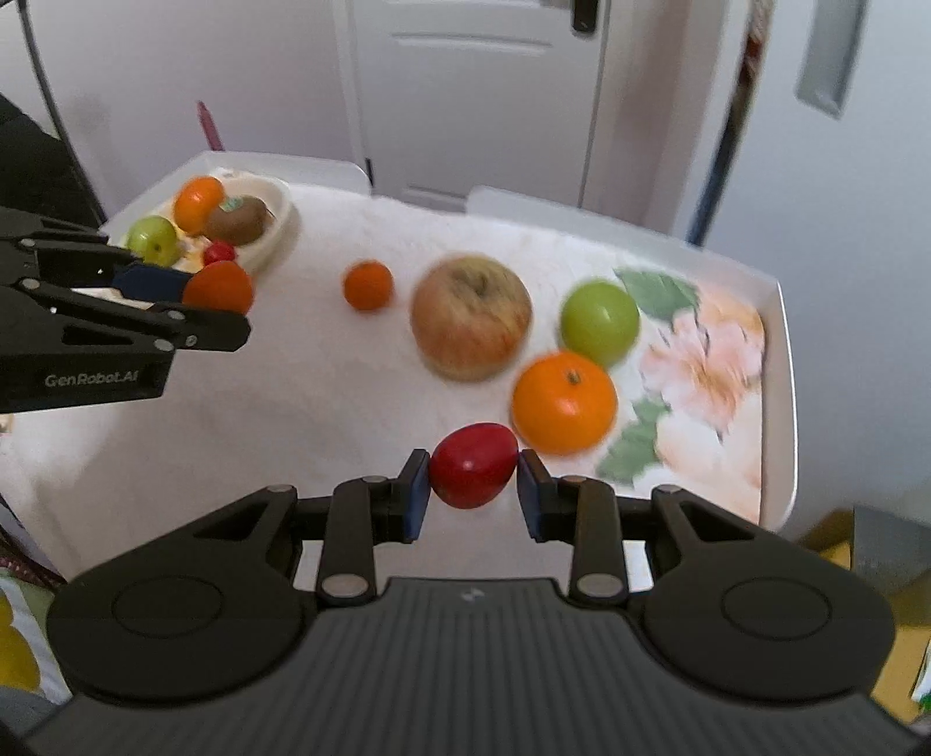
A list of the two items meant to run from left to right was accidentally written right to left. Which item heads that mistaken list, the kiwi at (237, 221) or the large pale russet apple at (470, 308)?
The large pale russet apple
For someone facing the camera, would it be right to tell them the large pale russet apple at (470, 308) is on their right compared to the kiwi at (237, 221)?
No
